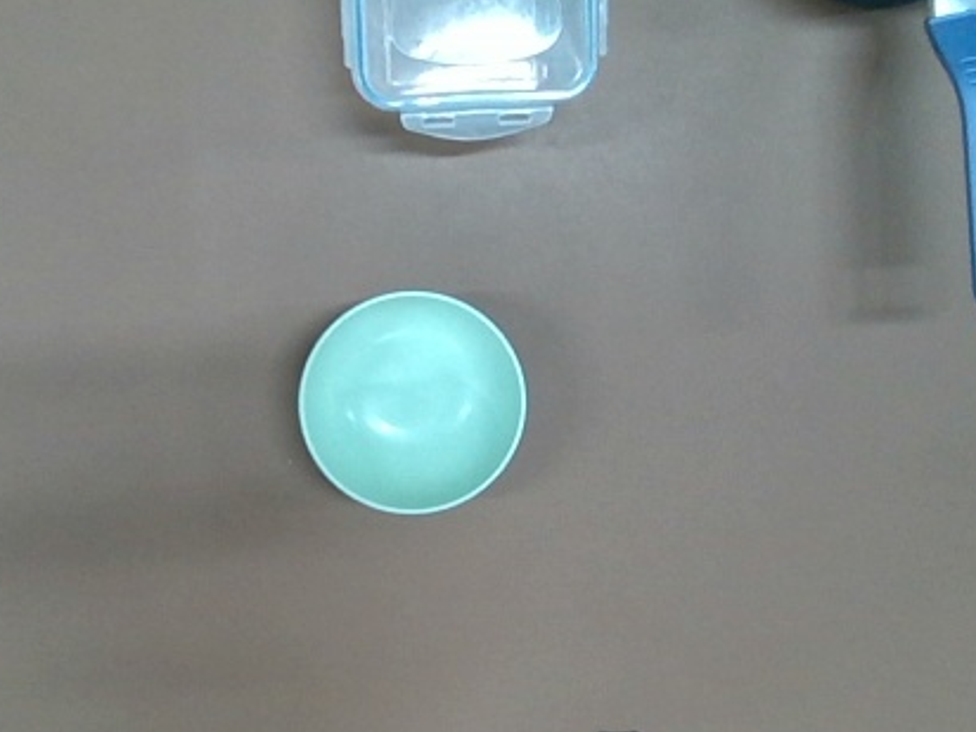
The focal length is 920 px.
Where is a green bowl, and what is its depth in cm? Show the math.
Location: (411, 396)
Edges: (299, 402), (524, 402)
Apparent span = 524 - 299 = 225 px
True span ≈ 13.9 cm
Depth = focal length × true span / apparent span = 920 × 13.9 / 225 = 56.8 cm
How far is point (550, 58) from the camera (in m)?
0.523
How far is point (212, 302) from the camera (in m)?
0.578
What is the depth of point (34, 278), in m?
0.574
